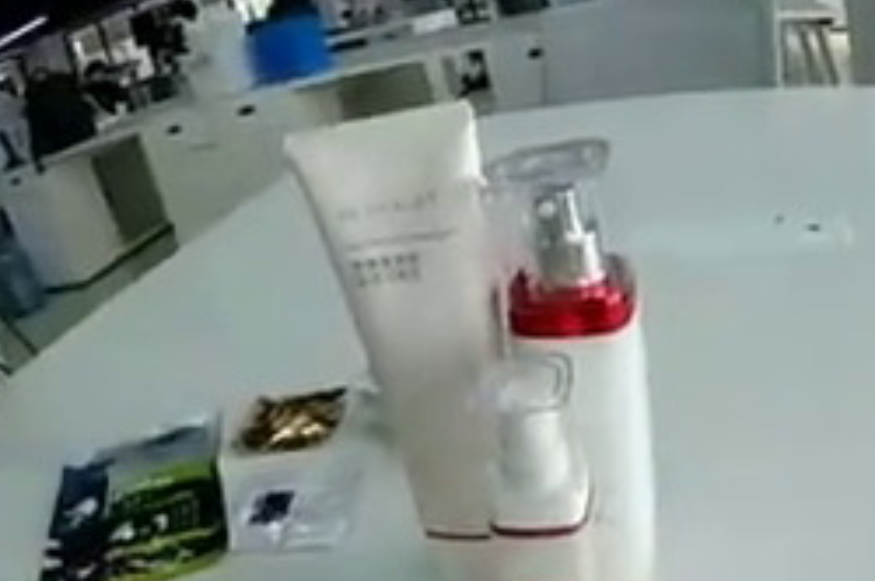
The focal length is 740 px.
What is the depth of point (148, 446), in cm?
47.4
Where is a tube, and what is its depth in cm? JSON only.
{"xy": [393, 187], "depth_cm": 21.4}
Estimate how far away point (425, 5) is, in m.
4.830
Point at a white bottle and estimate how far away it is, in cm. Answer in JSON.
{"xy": [540, 484], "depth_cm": 18.7}
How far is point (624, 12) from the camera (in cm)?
106.3
